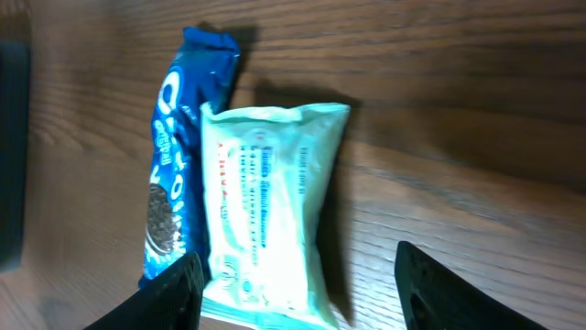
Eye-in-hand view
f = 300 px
[INFO] distant one of the surface at column 55, row 71, the surface at column 494, row 269: the surface at column 55, row 71
[INFO] further back: the surface at column 224, row 187 or the surface at column 149, row 143: the surface at column 149, row 143
[INFO] greater camera distance (the surface at column 157, row 282, the surface at column 505, row 257): the surface at column 505, row 257
[INFO] lens-to-surface at column 165, row 225 distance: 196 mm
